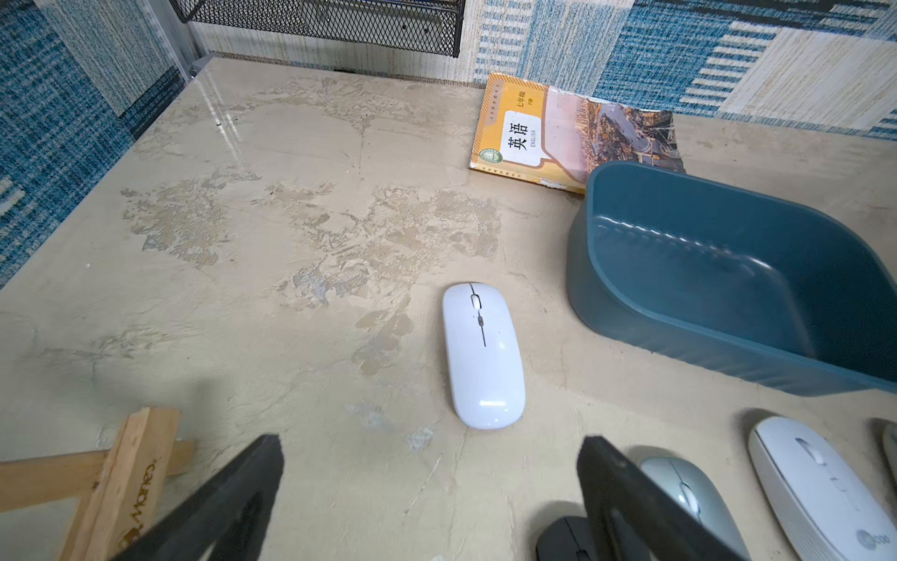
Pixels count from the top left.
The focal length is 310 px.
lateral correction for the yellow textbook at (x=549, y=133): Right.
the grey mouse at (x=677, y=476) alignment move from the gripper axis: Right by 15.8cm, down by 11.4cm.
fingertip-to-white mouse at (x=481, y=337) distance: 14.5cm.
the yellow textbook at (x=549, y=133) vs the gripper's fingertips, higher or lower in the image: Higher.
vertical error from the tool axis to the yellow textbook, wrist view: Up by 5.5cm.
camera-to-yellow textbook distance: 40.1cm.
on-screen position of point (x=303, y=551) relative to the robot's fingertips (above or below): Below.
